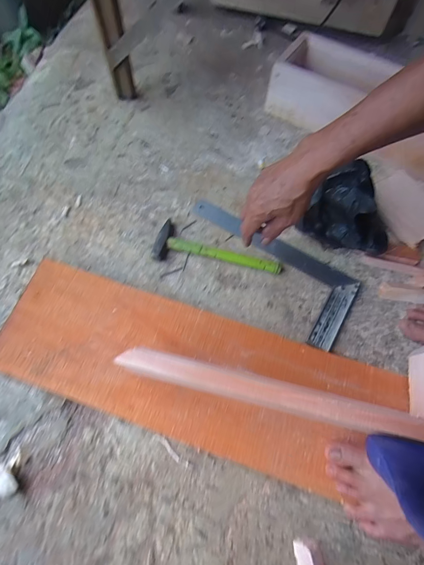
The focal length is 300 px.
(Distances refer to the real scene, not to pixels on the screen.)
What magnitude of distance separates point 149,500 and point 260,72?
0.965m

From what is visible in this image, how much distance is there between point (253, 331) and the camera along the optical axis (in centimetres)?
49.3

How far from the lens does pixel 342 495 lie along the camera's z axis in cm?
40.1

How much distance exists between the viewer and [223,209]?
618 mm

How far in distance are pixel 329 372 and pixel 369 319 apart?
5.53 inches

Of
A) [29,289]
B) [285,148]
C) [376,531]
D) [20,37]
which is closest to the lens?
[376,531]

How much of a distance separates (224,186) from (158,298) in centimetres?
29.3

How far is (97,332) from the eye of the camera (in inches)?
18.97

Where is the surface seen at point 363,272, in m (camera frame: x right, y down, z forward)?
(0.290, -0.019, 0.573)

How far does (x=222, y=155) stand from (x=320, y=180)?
0.360m

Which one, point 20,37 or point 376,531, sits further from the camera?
point 20,37

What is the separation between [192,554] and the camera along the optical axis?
15.84 inches

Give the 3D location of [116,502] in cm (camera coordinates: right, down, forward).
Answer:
(-13.4, 30.9, 42.0)

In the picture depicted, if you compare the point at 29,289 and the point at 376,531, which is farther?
the point at 29,289

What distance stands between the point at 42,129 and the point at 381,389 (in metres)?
0.849

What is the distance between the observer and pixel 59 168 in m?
0.642

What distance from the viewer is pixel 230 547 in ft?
1.331

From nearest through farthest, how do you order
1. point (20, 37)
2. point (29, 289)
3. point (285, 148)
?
point (29, 289) → point (285, 148) → point (20, 37)

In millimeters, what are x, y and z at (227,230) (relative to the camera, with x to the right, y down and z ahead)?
(32, -104, 596)

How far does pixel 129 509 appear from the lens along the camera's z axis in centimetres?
41.8

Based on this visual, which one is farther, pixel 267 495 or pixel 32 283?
pixel 32 283

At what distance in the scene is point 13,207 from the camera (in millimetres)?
603

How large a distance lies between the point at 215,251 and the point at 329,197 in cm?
22.4
